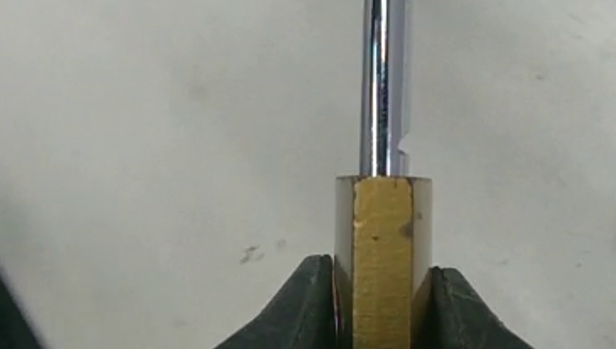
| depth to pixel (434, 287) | 125 mm |
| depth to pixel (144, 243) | 346 mm |
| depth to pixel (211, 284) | 324 mm |
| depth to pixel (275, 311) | 115 mm |
